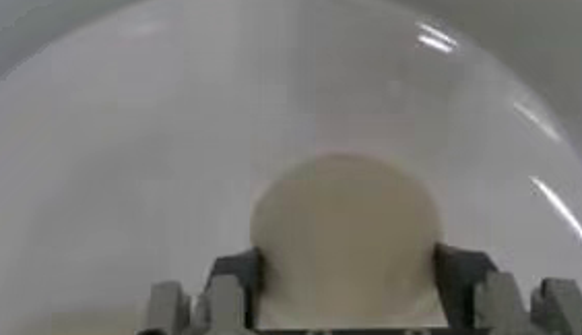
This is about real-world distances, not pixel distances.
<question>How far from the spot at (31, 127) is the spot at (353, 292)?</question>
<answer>about 129 millimetres</answer>
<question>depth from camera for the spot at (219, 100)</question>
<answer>about 262 millimetres</answer>
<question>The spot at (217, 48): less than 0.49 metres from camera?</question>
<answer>yes</answer>
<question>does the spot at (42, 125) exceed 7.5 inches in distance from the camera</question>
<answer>yes</answer>
